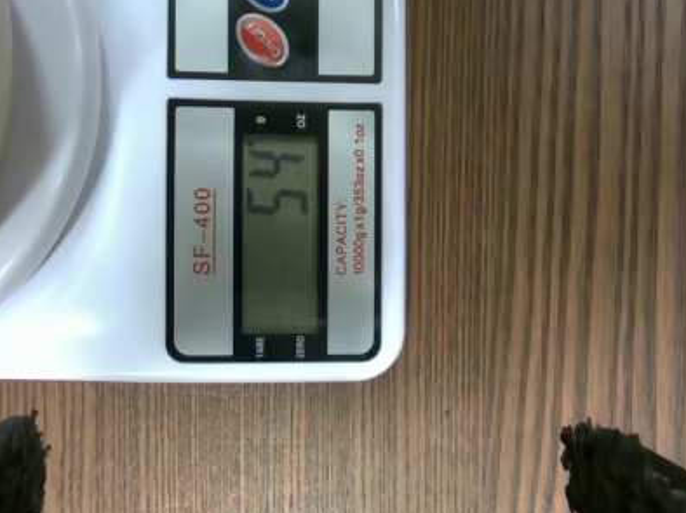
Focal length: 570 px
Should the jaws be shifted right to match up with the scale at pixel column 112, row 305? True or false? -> false
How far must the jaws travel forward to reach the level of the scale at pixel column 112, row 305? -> The scale at pixel column 112, row 305 is 0.054 m ahead.
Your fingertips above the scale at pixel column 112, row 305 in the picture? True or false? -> False.
